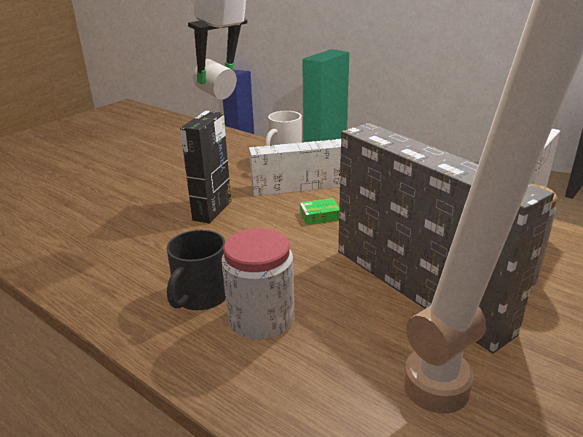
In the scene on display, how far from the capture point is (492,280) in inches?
24.52

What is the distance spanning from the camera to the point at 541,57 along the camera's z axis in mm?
371

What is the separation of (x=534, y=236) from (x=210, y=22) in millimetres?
487

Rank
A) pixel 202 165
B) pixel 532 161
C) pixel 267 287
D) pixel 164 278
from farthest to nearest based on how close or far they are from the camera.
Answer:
1. pixel 202 165
2. pixel 164 278
3. pixel 267 287
4. pixel 532 161

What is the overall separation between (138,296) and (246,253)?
0.223m

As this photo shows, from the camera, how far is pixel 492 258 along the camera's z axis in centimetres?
48.2

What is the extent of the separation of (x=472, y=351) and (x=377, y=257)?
0.623ft

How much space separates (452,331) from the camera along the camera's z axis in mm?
534

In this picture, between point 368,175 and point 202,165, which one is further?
point 202,165

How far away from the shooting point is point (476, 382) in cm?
62.1

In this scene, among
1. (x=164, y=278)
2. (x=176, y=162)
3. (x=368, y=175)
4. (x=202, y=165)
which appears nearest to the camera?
(x=368, y=175)

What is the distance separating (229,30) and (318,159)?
329mm

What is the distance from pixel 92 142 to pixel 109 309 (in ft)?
2.219

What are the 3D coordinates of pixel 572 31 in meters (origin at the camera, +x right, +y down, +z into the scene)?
(0.187, -0.125, 0.357)

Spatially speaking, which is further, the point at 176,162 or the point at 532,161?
the point at 176,162

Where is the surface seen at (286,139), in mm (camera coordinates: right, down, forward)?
(-10, -161, 1091)

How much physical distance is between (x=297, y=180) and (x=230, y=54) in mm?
316

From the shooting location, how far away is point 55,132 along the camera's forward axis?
53.89 inches

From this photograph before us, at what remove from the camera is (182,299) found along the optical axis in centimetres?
72.7

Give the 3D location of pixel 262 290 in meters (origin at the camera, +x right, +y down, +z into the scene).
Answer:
(-0.035, 0.087, 0.645)

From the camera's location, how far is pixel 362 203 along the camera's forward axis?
0.773 m

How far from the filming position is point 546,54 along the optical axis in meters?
0.369

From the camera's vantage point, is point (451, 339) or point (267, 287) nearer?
point (451, 339)
